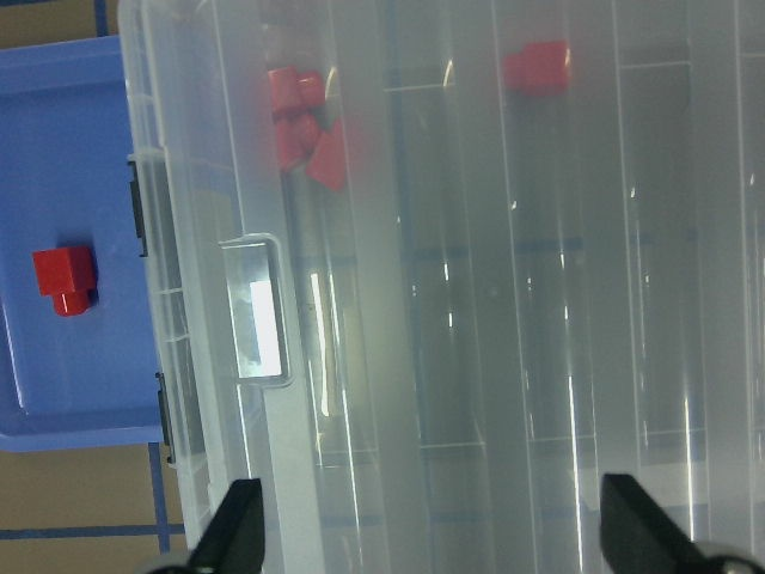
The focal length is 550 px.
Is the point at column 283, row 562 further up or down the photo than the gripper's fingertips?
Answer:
down
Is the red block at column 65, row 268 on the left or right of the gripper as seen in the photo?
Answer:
left
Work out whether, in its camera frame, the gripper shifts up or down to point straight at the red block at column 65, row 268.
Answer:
up
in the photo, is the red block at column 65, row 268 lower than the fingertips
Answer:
no
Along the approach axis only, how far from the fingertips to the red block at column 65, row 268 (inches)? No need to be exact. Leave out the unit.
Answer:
12
